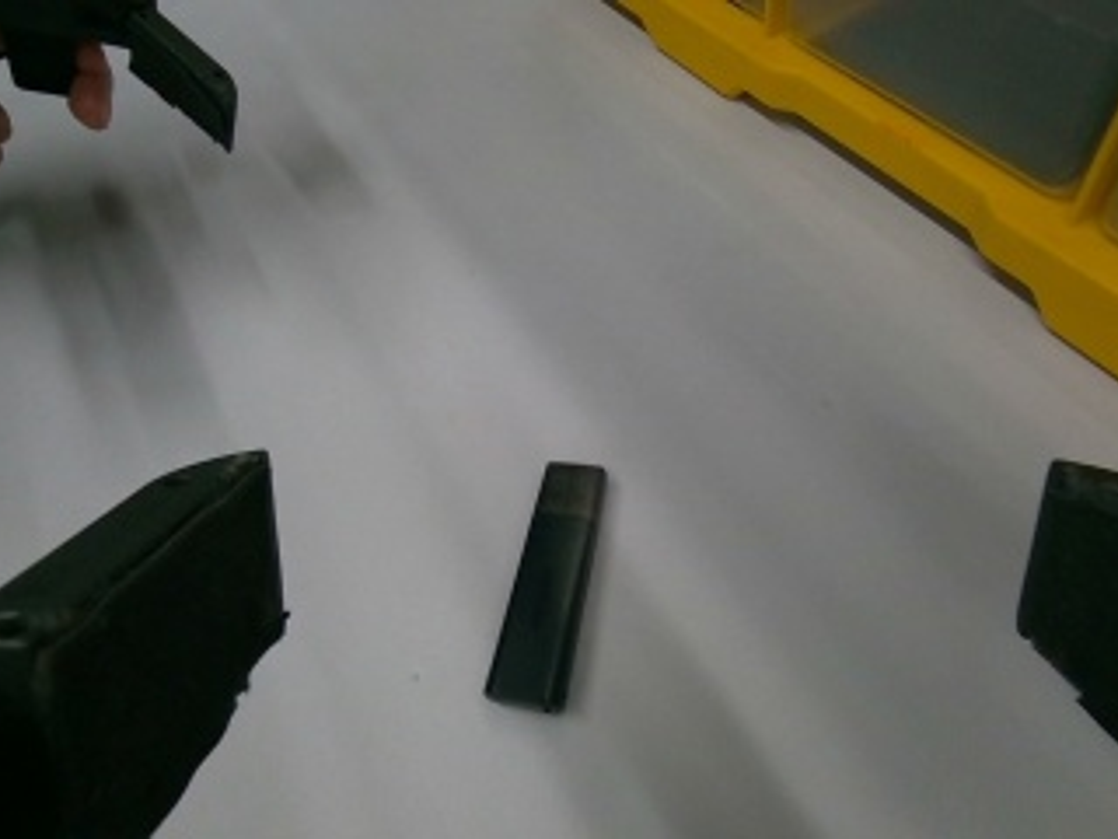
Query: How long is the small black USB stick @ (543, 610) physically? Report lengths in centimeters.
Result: 6.0 centimeters
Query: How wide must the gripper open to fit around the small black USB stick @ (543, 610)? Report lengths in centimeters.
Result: 1.7 centimeters
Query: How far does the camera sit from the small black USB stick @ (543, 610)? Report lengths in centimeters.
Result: 17.6 centimeters
